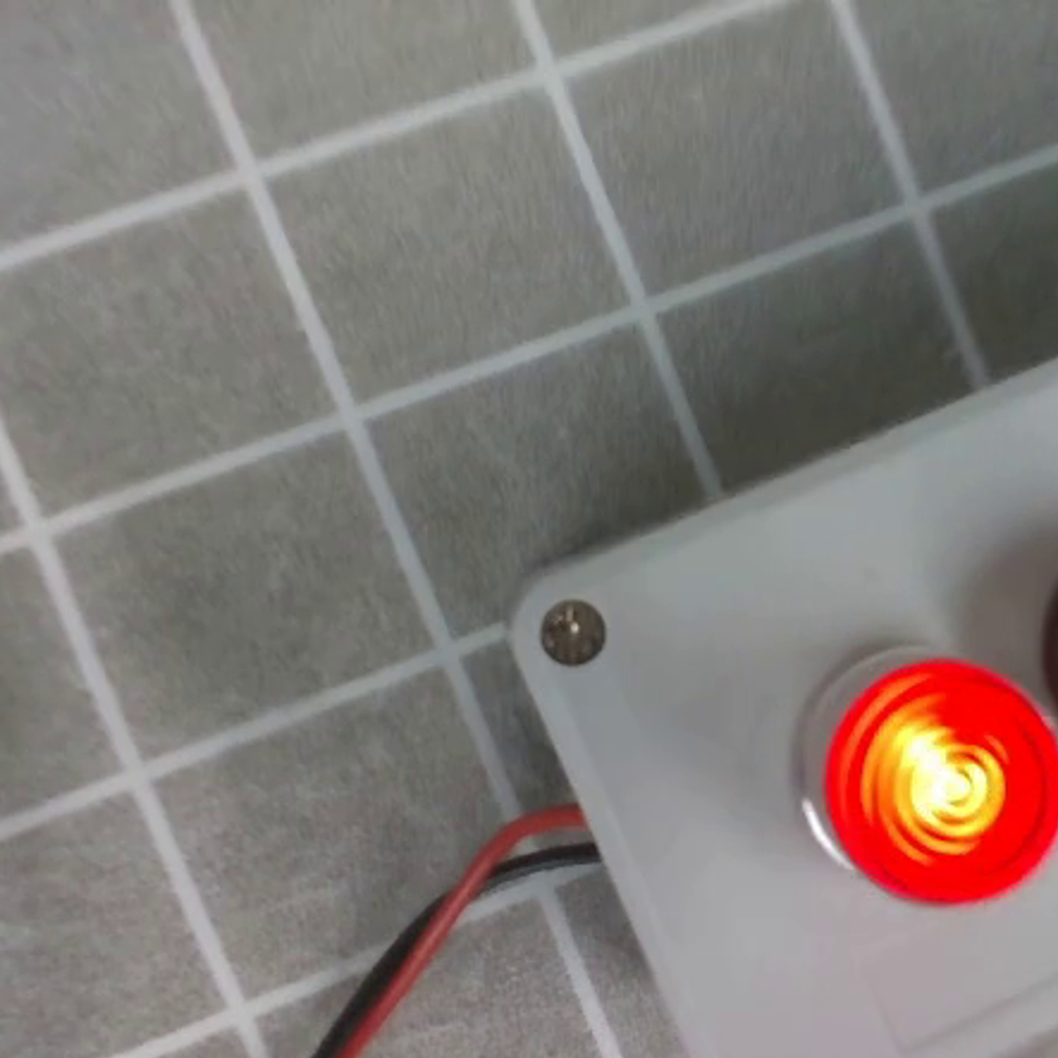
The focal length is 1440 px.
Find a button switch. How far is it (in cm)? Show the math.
Pixel: (944, 774)
Edge pixels: (843, 711), (1045, 858)
Apparent size = sqrt((1045 - 843)^2 + (858 - 711)^2) = 250 px
Actual size ≈ 2.6 cm
Distance = focal length * actual size / apparent size = 1440 * 2.6 / 250 = 15.0 cm
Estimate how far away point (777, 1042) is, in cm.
16.2
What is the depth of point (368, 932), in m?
0.22
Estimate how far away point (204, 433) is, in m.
0.22
